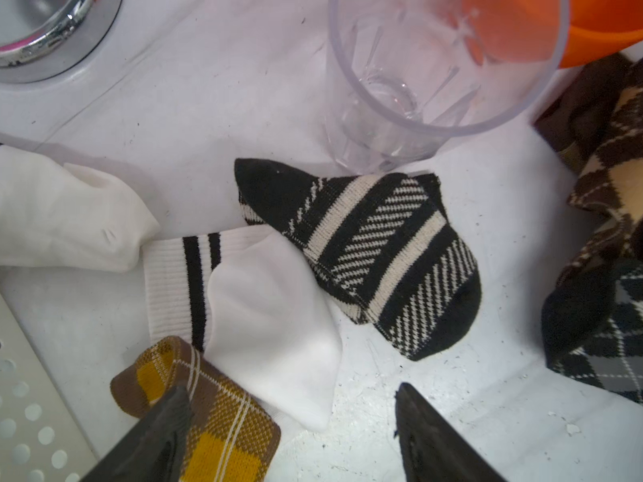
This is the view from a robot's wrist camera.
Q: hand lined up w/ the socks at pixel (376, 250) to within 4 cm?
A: No.
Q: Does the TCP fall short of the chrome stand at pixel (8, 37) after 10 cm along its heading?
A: Yes.
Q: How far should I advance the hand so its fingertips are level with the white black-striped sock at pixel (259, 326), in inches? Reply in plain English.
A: In the gripper's forward direction, the gap from the tips to the white black-striped sock at pixel (259, 326) measures 1.7 in.
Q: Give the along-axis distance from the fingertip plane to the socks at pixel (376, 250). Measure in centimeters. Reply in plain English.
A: The approach depth from the fingertips to the socks at pixel (376, 250) is about 6.9 cm.
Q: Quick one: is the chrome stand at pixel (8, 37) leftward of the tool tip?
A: Yes.
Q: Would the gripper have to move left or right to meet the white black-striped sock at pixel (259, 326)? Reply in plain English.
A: To line up with the white black-striped sock at pixel (259, 326), the gripper must shift left.
